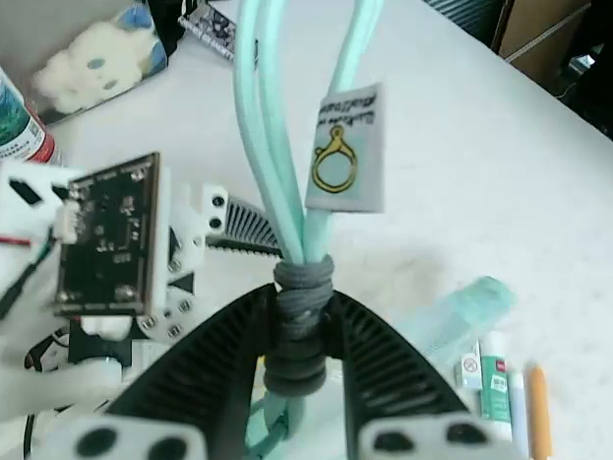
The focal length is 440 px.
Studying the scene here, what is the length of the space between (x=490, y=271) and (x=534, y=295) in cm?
4.1

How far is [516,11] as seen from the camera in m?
1.013

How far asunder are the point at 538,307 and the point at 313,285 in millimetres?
323

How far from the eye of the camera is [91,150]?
0.457m

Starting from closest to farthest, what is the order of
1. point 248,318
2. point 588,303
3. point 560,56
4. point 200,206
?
point 248,318 → point 200,206 → point 588,303 → point 560,56

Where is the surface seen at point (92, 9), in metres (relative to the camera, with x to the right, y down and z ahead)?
(-0.200, -0.206, 0.419)

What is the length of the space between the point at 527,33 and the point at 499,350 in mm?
1046

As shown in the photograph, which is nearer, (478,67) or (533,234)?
(533,234)

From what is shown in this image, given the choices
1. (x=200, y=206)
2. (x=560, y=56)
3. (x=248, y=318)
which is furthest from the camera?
(x=560, y=56)

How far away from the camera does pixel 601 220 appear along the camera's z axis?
0.423m

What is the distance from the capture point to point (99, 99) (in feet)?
1.564

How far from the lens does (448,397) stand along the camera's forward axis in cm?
9.0

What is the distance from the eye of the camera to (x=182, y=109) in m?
0.486

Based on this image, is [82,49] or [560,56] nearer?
[82,49]

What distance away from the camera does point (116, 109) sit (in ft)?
1.590

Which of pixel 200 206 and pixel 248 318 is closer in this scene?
pixel 248 318

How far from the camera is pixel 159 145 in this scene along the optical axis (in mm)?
461

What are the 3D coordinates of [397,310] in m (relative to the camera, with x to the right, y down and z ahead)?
(0.077, 0.069, 0.377)

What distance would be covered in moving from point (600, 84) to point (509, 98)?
24.3 centimetres

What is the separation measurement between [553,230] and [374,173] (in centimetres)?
37.5

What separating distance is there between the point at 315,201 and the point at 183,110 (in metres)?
0.403

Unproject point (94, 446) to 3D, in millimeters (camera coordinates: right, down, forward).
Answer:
(-35, 36, 74)

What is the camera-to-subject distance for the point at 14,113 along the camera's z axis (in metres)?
0.371
